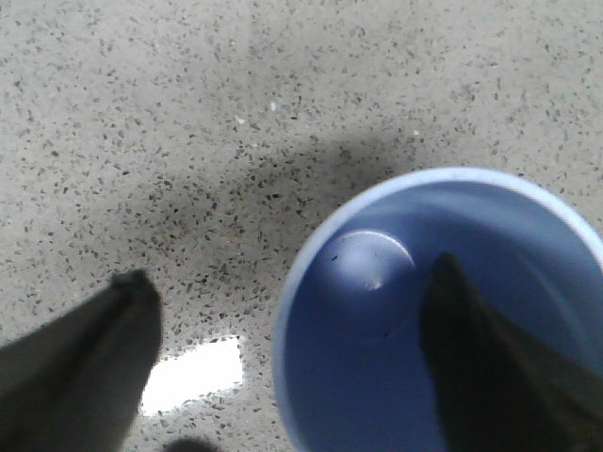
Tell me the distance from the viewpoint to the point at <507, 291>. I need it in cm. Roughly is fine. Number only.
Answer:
15
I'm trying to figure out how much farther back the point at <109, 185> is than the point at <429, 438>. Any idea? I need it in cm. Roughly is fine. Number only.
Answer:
7
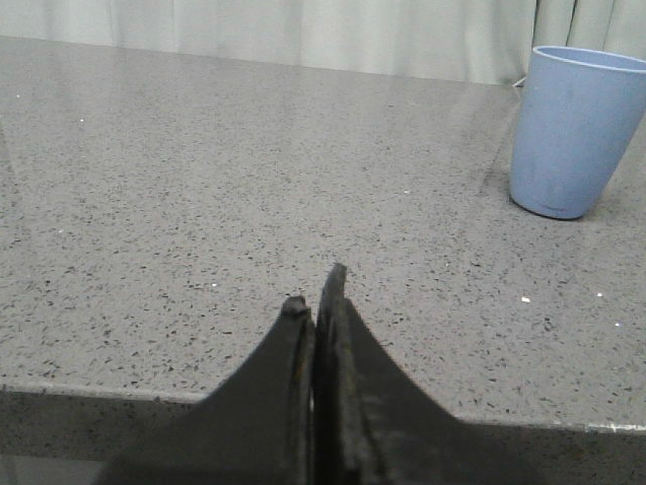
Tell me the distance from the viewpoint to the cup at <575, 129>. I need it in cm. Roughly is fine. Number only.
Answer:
31
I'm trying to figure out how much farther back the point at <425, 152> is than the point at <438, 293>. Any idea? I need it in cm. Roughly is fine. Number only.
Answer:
19
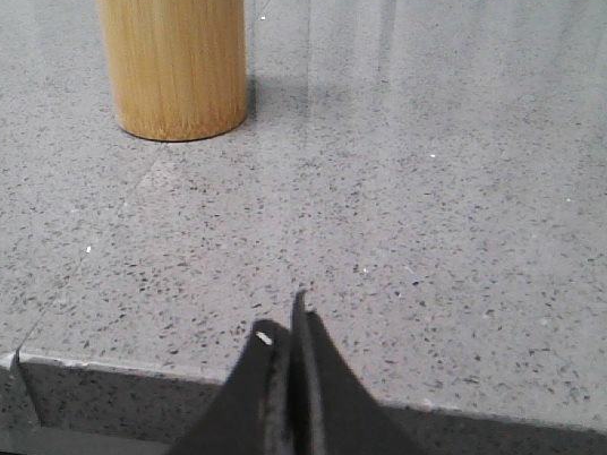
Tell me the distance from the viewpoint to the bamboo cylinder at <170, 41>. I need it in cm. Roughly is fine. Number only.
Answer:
28
